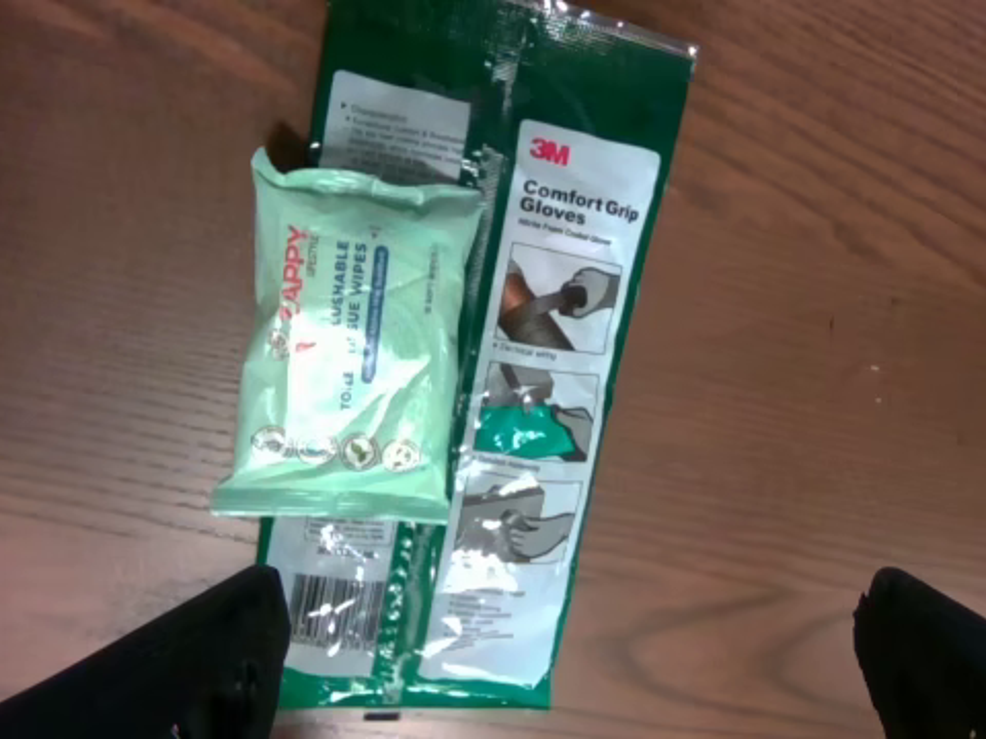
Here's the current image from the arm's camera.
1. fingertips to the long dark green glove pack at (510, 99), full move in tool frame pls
left 2.2 centimeters / up 5.4 centimeters / forward 19.9 centimeters
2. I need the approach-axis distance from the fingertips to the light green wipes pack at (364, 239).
15.0 centimeters
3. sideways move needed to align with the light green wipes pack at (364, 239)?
left 6.9 centimeters
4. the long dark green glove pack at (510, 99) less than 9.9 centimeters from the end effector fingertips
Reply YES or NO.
NO
